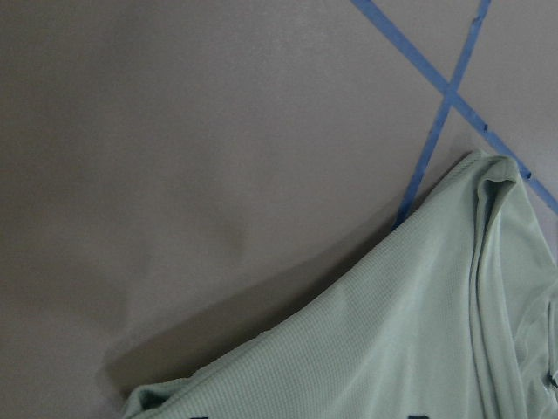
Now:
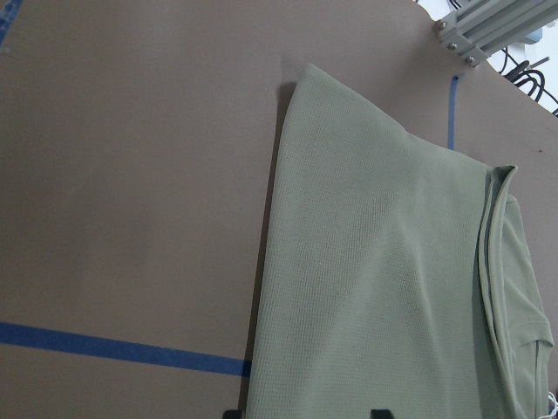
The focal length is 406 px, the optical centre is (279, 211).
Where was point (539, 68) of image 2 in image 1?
out of view
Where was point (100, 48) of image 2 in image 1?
out of view
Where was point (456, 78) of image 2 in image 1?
out of view
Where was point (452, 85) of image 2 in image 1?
out of view
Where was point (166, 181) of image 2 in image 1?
out of view
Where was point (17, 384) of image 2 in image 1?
out of view
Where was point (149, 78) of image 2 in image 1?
out of view
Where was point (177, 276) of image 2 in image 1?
out of view
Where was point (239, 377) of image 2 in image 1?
out of view
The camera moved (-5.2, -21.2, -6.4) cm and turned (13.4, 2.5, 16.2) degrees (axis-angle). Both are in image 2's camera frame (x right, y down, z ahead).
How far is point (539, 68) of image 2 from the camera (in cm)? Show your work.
Same point in image 1: out of view, so can't triangulate
Depth by eye ≈ 80.2 cm
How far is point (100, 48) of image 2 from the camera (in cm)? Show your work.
Same point in image 1: out of view, so can't triangulate
Depth by eye ≈ 26.1 cm
